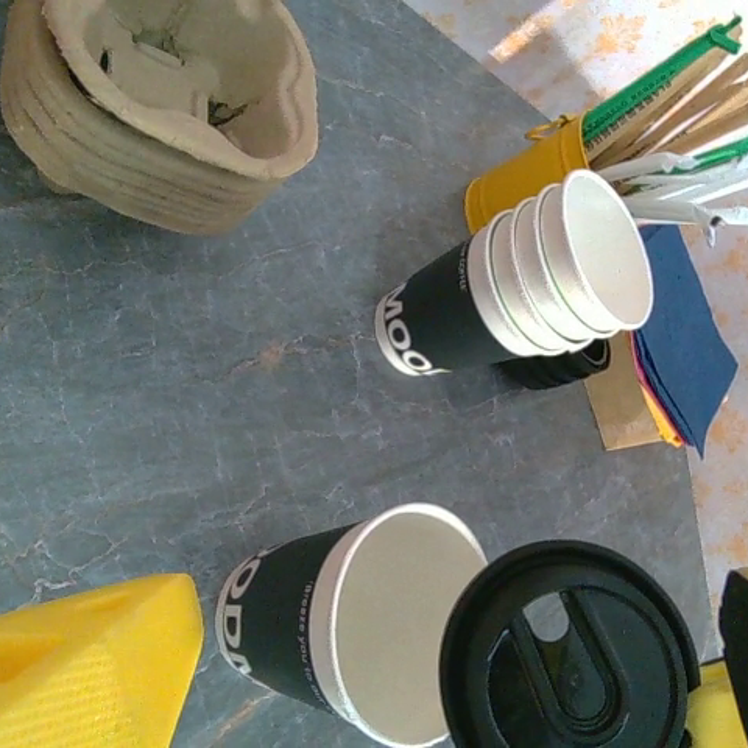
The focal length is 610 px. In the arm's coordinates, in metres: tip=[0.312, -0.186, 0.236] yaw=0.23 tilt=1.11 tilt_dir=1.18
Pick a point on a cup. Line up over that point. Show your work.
Cup: pixel (332, 624)
Spot straight below the gripper: (20, 610)
Error right in the picture ≈ 0.064 m
Error up in the picture ≈ -0.005 m
Picture right, in the arm's axes = (cos(yaw), sin(yaw)) = (cos(0.23), sin(0.23)) = (0.974, 0.228)
Picture up, in the arm's axes = (-sin(yaw), cos(yaw)) = (-0.228, 0.974)
Move = error right · picture right + error up · picture up = 0.064 · (0.974, 0.228) + (-0.005) · (-0.228, 0.974) = (0.063, 0.010) m
Goal = tip + move = (0.312, -0.186) + (0.063, 0.010) = (0.375, -0.176) m
Length of the move = √(0.063² + 0.010²) = 0.064 m
Lined up before the move (within 0.02 m)? 0.064 ≥ 0.02, so no
